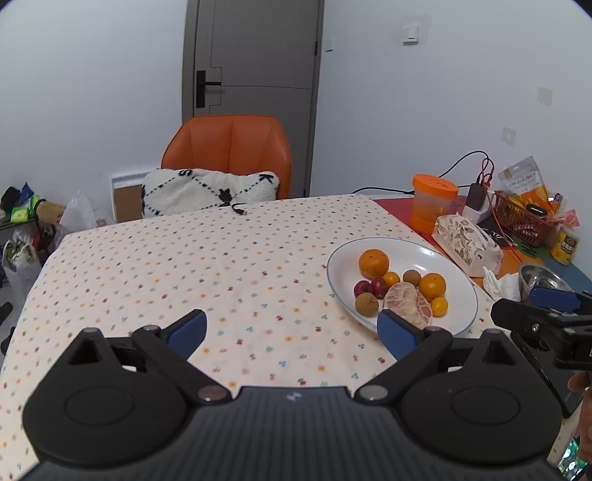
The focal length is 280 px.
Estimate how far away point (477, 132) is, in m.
0.745
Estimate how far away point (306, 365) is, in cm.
26.0
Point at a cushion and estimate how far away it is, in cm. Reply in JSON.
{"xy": [207, 190], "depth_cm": 85.6}
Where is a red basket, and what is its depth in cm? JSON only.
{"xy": [521, 218], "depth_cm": 56.0}
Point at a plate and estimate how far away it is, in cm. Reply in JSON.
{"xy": [344, 266], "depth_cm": 36.9}
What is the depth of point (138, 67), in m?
1.153
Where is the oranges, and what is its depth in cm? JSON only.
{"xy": [373, 263], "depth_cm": 36.0}
